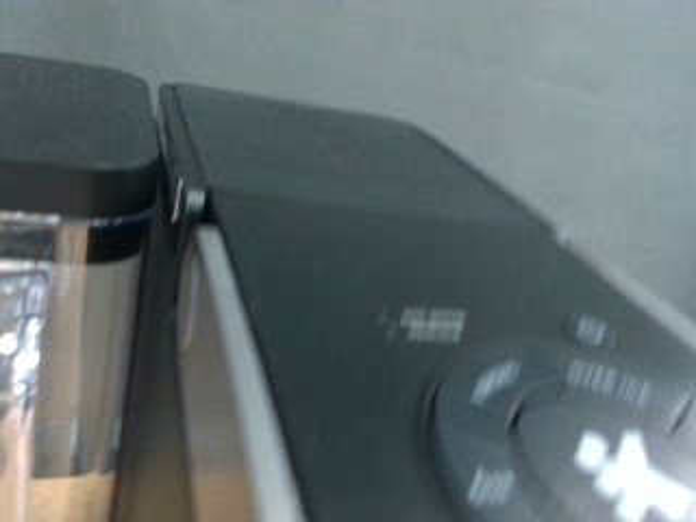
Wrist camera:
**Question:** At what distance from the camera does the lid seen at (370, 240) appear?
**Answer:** ~6.7 inches

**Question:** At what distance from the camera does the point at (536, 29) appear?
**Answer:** ~20.0 inches

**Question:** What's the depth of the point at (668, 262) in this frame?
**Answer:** ~25.7 inches

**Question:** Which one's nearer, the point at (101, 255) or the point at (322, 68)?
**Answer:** the point at (101, 255)

